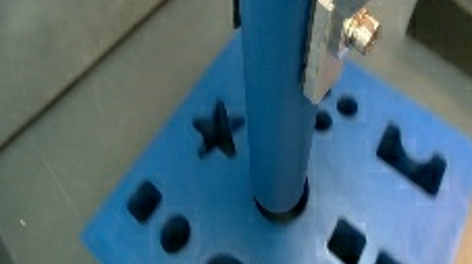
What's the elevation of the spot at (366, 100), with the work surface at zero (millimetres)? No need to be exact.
49

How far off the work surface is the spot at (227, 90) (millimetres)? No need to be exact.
49

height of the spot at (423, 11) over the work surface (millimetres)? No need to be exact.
31

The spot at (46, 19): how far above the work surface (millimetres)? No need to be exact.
47

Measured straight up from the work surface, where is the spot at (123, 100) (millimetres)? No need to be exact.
0

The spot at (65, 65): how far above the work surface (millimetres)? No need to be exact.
17

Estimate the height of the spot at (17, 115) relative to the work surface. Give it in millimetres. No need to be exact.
16

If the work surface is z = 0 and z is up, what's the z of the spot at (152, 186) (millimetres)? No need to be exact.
46

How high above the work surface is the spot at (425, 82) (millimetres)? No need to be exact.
0

